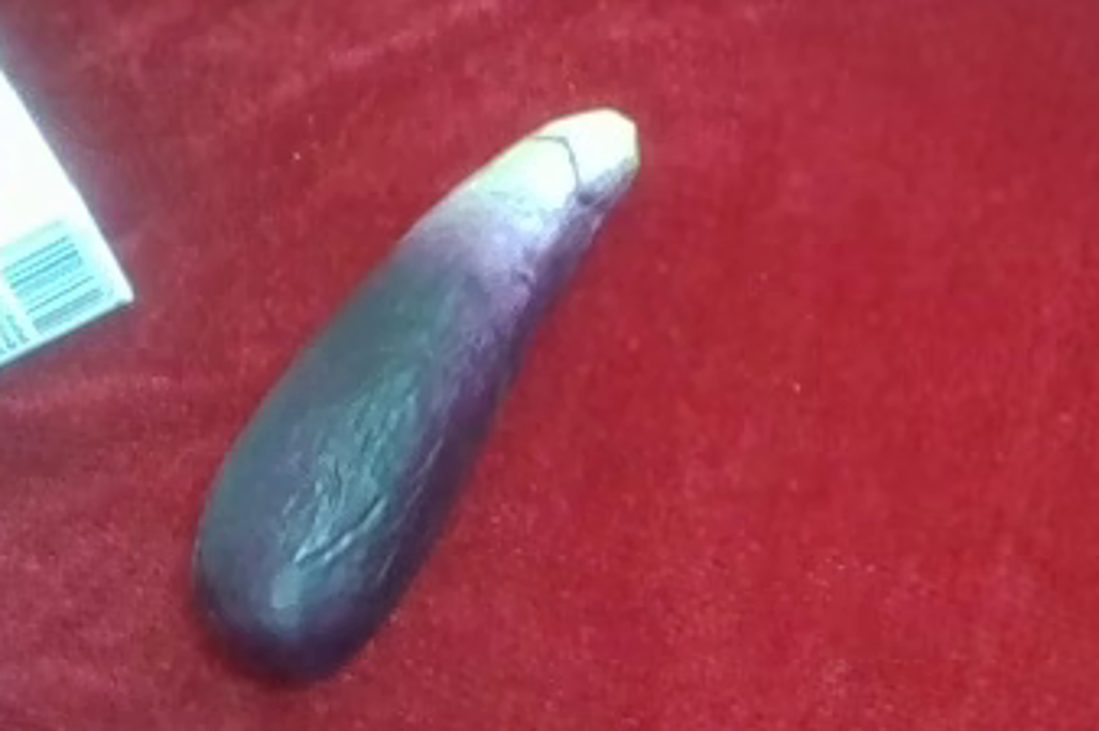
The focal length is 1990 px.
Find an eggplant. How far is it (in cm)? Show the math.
Pixel: (395, 404)
Endpoints: (327, 326), (490, 419)
Apparent size = sqrt((490 - 327)**2 + (419 - 326)**2) = 188 px
Actual size ~ 3.9 cm
Distance = focal length * actual size / apparent size = 1990 * 3.9 / 188 = 41.3 cm
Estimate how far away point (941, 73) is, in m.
0.495
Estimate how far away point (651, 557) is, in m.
0.420
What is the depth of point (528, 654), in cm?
40.8
